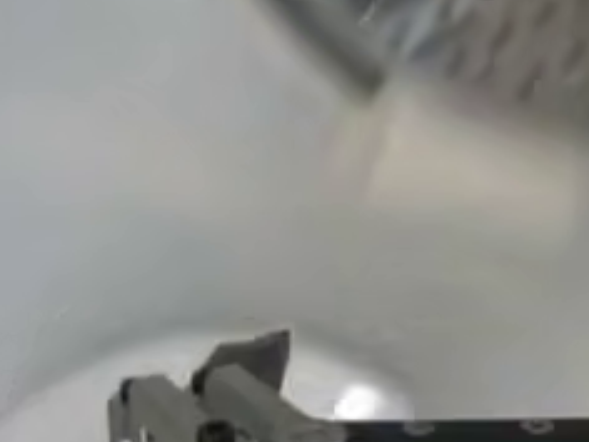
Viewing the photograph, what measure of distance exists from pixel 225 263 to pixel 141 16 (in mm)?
147

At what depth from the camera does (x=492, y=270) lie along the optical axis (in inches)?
19.51

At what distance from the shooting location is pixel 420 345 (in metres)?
0.492

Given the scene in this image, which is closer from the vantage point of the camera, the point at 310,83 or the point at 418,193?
the point at 418,193

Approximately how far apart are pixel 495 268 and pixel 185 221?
0.609 feet

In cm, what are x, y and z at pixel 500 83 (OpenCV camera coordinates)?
(8.9, -5.9, 34.3)

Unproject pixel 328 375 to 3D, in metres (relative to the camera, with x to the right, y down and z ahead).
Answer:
(0.021, 0.086, 0.470)

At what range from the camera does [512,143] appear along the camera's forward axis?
0.287 meters

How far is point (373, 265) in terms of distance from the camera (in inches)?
19.22

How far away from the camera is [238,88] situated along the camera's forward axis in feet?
1.569

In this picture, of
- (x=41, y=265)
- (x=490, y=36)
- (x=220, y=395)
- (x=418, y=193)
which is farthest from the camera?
(x=41, y=265)

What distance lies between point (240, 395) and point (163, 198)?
0.310 m

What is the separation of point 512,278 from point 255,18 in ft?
0.719

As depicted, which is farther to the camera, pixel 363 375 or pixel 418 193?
pixel 363 375

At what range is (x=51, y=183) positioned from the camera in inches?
18.49

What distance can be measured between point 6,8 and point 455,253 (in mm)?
288

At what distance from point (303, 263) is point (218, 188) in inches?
2.54

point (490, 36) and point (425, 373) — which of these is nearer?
point (490, 36)

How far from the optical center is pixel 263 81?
479mm

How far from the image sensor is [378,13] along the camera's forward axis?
0.334 meters

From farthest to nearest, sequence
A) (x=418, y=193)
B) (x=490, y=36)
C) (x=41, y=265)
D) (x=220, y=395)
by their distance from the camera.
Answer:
(x=41, y=265), (x=490, y=36), (x=418, y=193), (x=220, y=395)

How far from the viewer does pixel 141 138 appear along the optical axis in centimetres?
47.4

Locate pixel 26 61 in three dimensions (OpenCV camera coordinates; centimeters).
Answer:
(-14.3, -8.8, 46.8)
